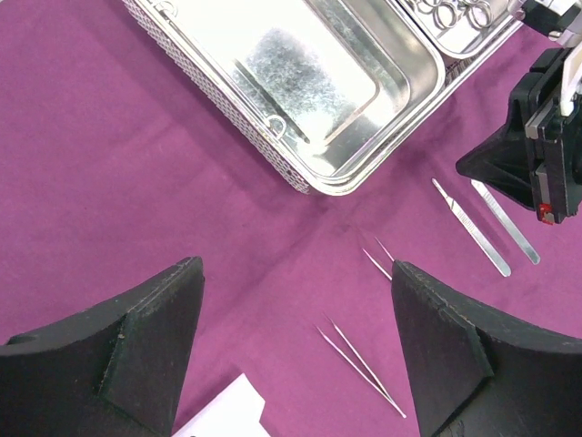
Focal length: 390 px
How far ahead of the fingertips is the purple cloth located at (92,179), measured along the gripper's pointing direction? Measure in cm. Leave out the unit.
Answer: 14.3
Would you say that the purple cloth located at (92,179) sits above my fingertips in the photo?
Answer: yes
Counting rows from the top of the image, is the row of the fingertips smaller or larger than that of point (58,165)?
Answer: larger
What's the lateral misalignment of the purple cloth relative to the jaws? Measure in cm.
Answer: 16.5 to the left
